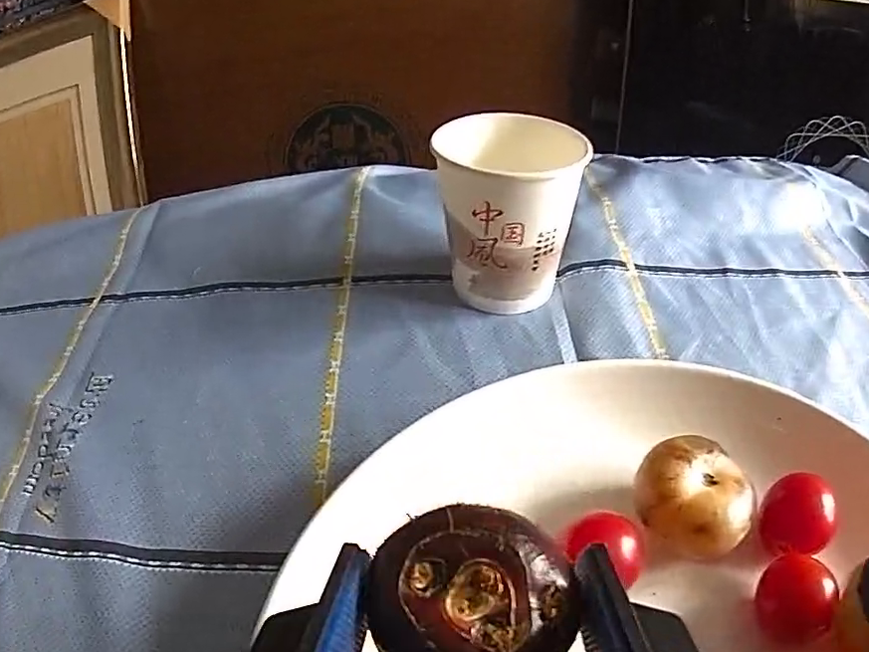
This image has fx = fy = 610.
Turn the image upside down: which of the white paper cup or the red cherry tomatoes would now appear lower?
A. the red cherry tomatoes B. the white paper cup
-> B.
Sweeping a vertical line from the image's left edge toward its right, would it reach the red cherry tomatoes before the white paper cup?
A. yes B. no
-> B.
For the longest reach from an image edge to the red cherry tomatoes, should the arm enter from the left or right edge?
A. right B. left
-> B.
